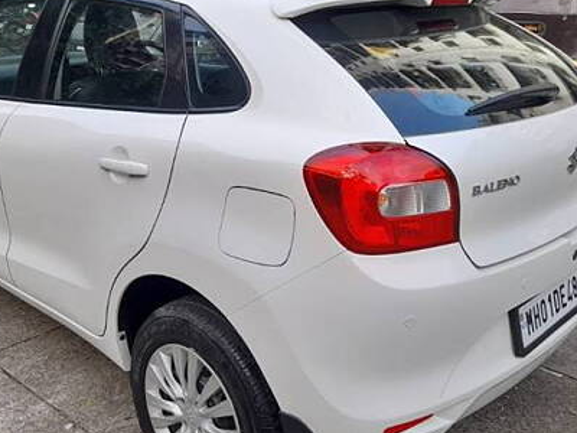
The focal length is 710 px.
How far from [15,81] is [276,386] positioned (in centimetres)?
175

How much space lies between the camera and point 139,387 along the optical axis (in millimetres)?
2441

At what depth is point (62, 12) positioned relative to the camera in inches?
108

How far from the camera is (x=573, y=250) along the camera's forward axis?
2321 mm

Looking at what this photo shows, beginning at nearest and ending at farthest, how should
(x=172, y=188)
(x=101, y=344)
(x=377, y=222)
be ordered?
1. (x=377, y=222)
2. (x=172, y=188)
3. (x=101, y=344)

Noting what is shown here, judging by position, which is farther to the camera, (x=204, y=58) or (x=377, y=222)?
(x=204, y=58)

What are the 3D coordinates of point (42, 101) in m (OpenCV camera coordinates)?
(-0.96, -0.45, 2.71)

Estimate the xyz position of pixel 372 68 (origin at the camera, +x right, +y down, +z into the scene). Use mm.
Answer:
(243, -429, 2056)

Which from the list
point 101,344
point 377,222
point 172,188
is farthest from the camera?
point 101,344

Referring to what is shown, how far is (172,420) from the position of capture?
2363 mm

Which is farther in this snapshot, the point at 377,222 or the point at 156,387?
the point at 156,387

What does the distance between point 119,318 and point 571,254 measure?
5.02 feet

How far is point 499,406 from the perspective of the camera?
2.93m

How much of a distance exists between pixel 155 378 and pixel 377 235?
1.00 metres

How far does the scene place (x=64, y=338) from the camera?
3.38 m

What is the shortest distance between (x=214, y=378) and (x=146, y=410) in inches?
16.5

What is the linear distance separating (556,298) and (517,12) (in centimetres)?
688

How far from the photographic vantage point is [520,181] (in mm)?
2086

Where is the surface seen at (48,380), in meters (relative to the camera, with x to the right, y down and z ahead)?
(-1.03, 0.70, 3.04)

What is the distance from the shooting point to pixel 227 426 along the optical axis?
219cm

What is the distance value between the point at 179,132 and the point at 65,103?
0.70 meters

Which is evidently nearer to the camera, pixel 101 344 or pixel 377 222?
pixel 377 222

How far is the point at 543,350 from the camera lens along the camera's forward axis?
226 centimetres
